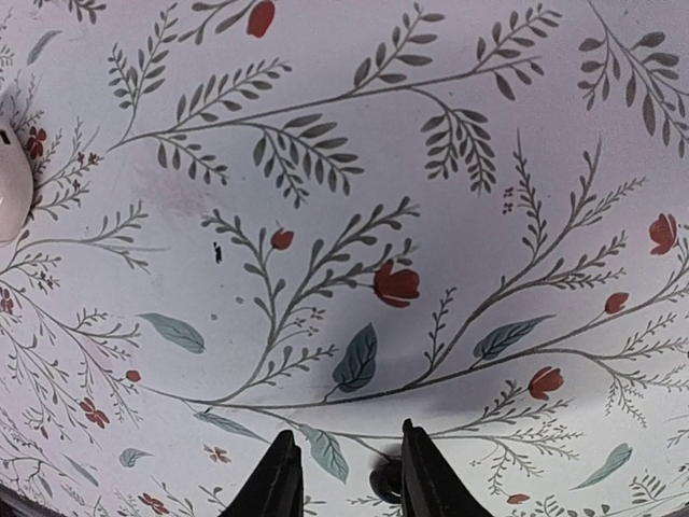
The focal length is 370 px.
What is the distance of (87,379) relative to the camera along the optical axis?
12.8 centimetres

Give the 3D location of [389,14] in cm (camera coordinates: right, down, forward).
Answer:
(1.1, -5.9, 7.7)

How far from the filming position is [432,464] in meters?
0.072

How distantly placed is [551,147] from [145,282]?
0.411ft

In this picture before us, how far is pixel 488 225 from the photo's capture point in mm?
87

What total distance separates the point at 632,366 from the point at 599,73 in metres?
0.088

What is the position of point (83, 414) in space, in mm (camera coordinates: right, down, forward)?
(-129, 78, 137)

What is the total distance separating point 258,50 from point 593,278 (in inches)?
4.28

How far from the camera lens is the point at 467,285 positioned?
0.092 metres

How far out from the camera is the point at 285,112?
8.7 cm

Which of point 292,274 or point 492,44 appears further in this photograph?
point 292,274

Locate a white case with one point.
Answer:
(6, 179)

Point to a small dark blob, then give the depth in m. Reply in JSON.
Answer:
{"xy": [383, 481], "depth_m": 0.110}

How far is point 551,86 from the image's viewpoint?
0.075 meters

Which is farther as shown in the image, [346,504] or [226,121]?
[346,504]

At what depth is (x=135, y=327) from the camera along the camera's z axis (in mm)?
114

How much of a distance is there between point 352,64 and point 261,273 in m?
0.060

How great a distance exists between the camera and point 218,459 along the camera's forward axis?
0.411ft
